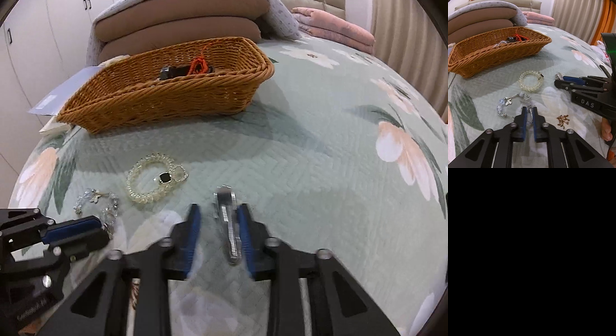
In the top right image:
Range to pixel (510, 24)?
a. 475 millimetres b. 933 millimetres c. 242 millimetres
a.

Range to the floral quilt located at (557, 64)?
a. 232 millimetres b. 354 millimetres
a.

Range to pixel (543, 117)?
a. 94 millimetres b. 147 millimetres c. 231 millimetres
a.

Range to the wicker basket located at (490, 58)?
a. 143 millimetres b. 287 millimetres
a.

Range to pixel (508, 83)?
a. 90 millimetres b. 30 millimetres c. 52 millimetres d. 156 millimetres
d.

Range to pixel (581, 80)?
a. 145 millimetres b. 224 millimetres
a.

